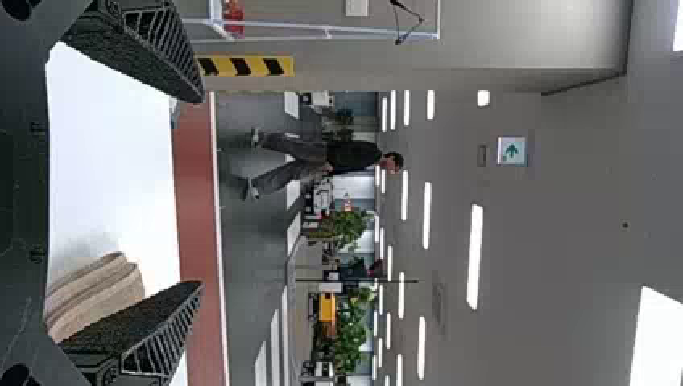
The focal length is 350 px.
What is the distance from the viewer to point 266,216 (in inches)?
200.56

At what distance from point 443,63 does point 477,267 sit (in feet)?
9.62

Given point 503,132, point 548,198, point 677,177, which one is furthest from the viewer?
point 503,132

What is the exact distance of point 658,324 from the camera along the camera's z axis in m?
1.73

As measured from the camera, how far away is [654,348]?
68.82 inches

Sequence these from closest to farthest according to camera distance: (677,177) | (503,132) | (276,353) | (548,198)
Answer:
(677,177)
(548,198)
(503,132)
(276,353)

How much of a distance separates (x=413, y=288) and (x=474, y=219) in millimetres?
4027

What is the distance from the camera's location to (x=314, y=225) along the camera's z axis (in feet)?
30.84

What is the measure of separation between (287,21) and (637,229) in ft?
7.41

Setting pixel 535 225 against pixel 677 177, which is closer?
pixel 677 177

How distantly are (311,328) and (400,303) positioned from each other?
8.713ft

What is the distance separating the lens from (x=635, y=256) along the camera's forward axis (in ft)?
6.30

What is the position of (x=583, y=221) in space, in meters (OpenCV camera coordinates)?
(1.630, 0.200, 2.327)

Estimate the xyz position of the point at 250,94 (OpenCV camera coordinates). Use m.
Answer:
(-1.110, -1.189, 4.242)

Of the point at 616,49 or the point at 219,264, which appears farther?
the point at 219,264

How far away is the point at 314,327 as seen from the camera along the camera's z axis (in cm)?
1023.4

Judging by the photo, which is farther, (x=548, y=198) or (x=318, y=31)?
(x=548, y=198)

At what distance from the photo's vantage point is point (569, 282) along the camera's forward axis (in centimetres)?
247.7

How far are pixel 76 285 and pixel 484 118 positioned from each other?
4257 millimetres

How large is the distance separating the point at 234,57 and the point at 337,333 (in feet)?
32.35

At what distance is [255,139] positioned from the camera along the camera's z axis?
4.48 metres

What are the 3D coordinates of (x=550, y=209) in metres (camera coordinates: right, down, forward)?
(1.638, 0.145, 2.724)

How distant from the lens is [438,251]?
589.6 centimetres
